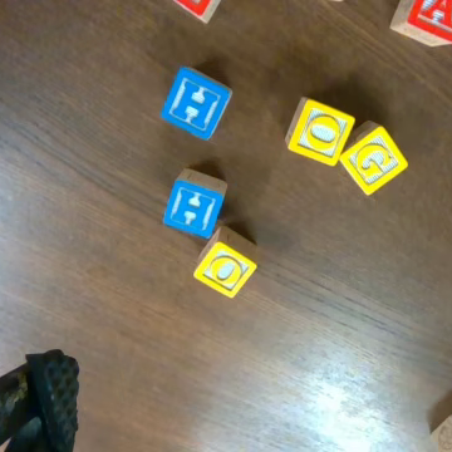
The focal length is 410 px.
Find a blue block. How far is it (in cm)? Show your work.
Pixel: (195, 201)
Edges: (168, 201), (217, 217)
Apparent span = √((217 - 168)² + (217 - 201)²) = 52 px
Actual span ≈ 3.0 cm
Depth = focal length × actual span / apparent span = 410 × 3.0 / 52 = 23.7 cm
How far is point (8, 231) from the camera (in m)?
0.28
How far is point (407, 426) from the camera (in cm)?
35.5
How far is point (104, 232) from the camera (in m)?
0.28
